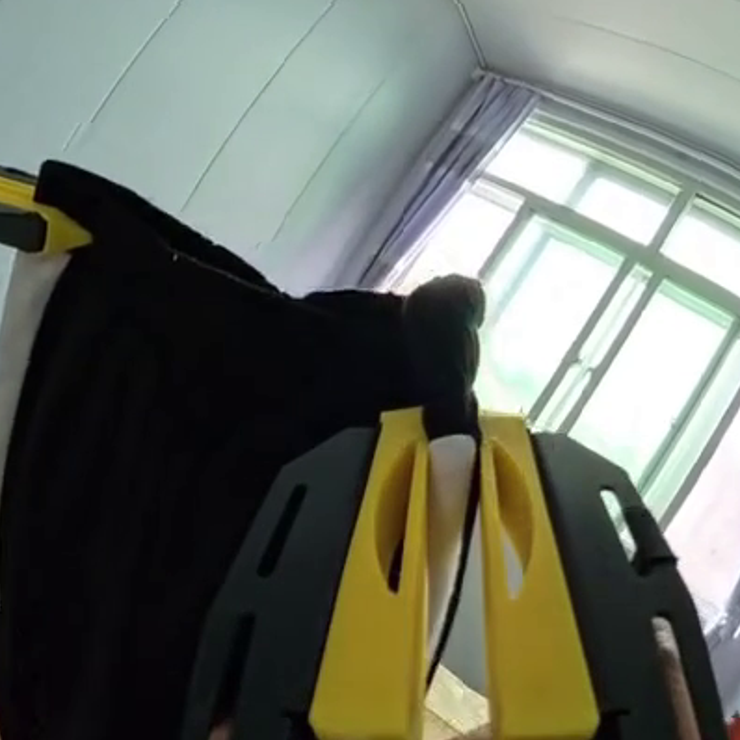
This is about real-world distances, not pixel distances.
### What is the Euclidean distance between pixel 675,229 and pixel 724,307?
53 centimetres

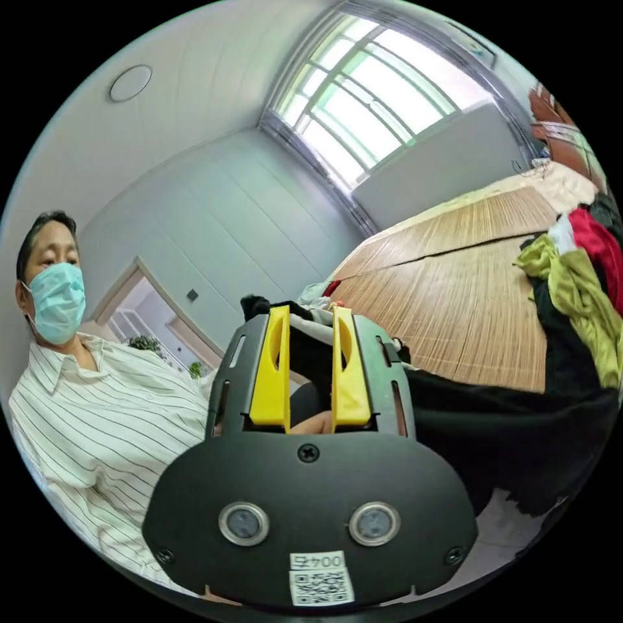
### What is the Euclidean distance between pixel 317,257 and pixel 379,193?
134 centimetres

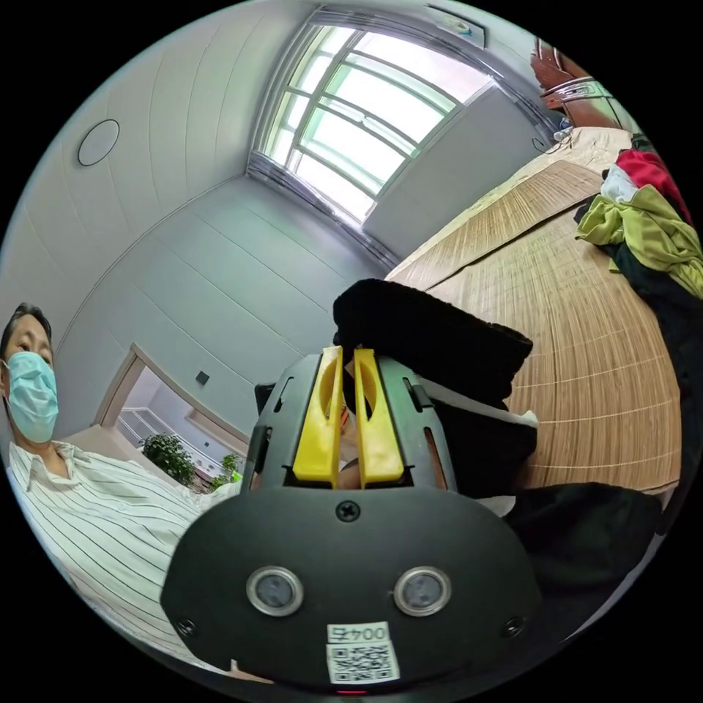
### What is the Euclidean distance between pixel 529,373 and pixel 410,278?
116 centimetres

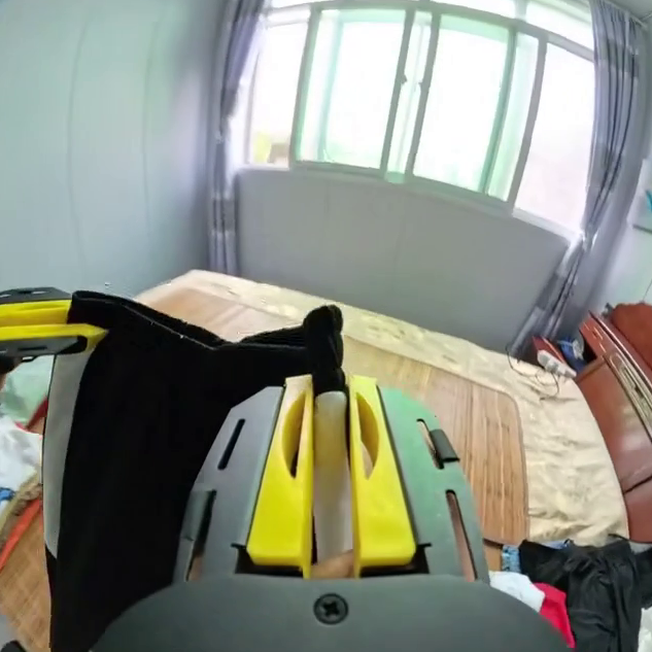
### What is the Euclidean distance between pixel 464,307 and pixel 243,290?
149 centimetres

